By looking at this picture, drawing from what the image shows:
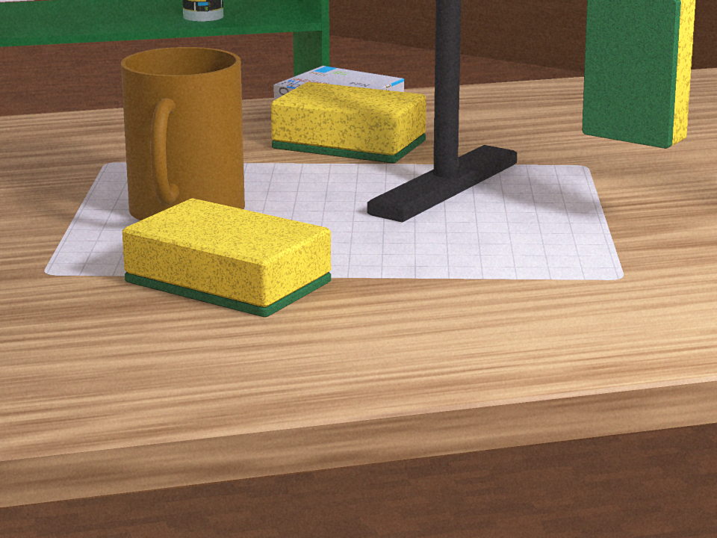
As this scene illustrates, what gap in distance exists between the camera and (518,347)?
95.4 centimetres

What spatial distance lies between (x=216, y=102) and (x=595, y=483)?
1.45m

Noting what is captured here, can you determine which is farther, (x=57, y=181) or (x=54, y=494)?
(x=57, y=181)

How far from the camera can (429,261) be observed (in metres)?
1.08

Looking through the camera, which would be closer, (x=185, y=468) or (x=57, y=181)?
(x=185, y=468)

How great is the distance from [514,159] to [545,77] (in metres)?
3.40

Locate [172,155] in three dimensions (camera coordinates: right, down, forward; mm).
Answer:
(-126, -77, 1126)

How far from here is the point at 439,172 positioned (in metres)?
1.21

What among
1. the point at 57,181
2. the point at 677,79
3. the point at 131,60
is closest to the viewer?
the point at 677,79

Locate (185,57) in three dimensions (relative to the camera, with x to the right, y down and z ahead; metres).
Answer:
(-0.122, -0.149, 1.182)

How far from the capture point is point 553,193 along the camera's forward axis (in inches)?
47.56

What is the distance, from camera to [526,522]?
2.33 meters

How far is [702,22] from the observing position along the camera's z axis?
442.2 centimetres

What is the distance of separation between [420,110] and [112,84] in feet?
10.95

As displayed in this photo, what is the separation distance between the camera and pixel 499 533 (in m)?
2.30

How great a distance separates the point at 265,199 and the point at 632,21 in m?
0.30

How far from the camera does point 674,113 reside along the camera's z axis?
1.07m
